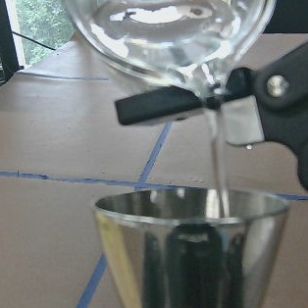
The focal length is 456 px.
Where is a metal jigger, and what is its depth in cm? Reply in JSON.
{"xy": [192, 275], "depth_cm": 18.0}
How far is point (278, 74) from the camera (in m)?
0.153
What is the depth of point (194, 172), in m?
0.613
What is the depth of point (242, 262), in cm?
18.3
